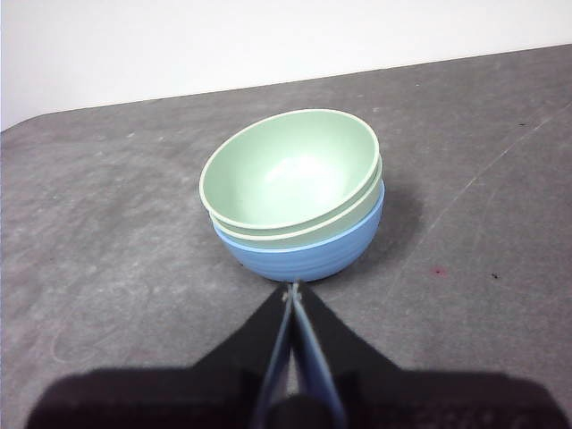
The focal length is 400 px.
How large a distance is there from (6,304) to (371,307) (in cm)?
33.0

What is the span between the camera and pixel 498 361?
9.11 inches

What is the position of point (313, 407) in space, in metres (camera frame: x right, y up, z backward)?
(0.004, -0.039, -0.082)

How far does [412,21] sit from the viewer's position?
0.68 m

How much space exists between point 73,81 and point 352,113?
0.68 meters

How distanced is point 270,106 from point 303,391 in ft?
2.05

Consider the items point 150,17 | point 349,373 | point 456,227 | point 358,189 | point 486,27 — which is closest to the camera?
point 349,373

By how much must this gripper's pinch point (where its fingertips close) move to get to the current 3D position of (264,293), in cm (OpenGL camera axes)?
(-2.3, -3.7, -18.3)

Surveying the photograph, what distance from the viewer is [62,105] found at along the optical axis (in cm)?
95.4

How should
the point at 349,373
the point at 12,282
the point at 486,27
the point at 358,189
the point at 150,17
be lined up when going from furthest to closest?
1. the point at 150,17
2. the point at 486,27
3. the point at 12,282
4. the point at 358,189
5. the point at 349,373

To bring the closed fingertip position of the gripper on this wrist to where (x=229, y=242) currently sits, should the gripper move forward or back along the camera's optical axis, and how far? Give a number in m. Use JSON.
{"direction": "forward", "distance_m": 0.149}

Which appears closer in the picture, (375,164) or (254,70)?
(375,164)

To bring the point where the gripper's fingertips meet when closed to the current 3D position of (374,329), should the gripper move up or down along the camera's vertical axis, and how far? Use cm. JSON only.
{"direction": "down", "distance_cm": 5.1}

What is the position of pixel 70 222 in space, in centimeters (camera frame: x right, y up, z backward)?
(-26.6, -1.1, -48.3)

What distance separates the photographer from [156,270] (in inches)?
14.54

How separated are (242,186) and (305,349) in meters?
0.28

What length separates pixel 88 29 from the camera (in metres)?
0.82

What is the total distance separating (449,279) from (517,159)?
182mm

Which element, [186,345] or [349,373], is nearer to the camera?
[349,373]

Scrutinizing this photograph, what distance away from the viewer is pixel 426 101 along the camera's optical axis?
56.1 cm

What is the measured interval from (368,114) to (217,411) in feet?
1.81

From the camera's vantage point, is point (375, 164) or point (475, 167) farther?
point (475, 167)

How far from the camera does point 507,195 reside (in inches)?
13.91

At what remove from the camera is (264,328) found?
0.10m

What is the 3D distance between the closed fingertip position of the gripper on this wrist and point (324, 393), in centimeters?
5.4

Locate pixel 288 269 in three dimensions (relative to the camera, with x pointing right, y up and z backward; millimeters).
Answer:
(-3, -39, -281)

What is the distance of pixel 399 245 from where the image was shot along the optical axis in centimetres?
33.1
